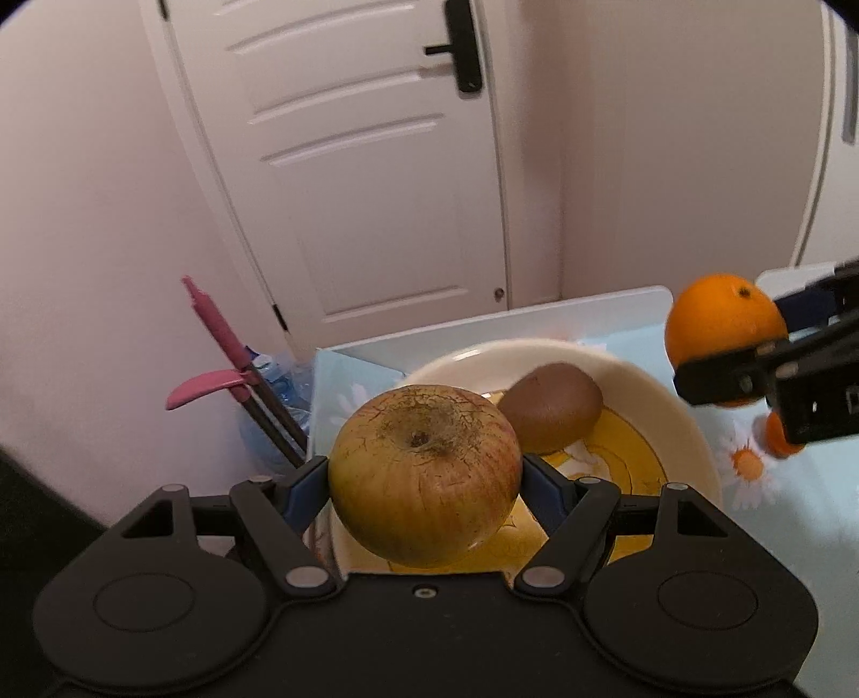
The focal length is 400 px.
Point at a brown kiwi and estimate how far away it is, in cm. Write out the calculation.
Position in the image: (553, 408)
Edge pixels: (534, 370), (573, 442)
Span in pixels = √((573 − 534)² + (442 − 370)²) = 82 px
Real span ≈ 4.7 cm
Distance = focal length × real span ÷ span in pixels = 400 × 4.7 ÷ 82 = 22.9 cm
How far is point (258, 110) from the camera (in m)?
0.813
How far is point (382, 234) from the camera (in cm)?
113.3
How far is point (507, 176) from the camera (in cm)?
103.5
